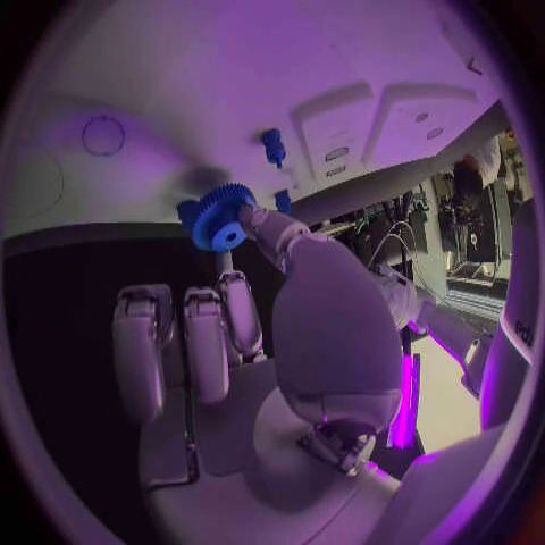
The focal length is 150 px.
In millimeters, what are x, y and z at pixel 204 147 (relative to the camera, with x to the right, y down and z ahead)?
(-41, -65, 81)

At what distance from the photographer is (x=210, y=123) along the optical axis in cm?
6.6

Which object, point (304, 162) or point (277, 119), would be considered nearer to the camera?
point (277, 119)

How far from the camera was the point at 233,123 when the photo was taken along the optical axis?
0.07 metres

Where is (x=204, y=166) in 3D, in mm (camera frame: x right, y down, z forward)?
(-48, -64, 99)

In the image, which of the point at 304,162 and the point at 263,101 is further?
the point at 304,162

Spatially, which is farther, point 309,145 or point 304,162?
point 304,162

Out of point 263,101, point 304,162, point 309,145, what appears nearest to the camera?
point 263,101

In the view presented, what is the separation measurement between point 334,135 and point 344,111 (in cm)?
2.3

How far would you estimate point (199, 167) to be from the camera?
0.319ft

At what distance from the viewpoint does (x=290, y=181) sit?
170 mm

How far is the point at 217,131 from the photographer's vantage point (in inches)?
2.86

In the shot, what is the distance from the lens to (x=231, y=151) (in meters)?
0.10

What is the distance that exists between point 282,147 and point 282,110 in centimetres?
2.1

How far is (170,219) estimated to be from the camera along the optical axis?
15.2 centimetres

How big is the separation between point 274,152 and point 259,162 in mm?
32

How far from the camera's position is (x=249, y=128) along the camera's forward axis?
8.0cm

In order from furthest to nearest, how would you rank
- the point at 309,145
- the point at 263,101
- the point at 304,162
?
the point at 304,162, the point at 309,145, the point at 263,101

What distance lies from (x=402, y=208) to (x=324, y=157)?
0.68 meters

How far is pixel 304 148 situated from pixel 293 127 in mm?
26

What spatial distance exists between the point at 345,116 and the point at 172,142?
0.11m

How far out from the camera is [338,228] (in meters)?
1.37

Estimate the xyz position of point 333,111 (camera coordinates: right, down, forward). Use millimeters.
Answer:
(40, -80, 70)
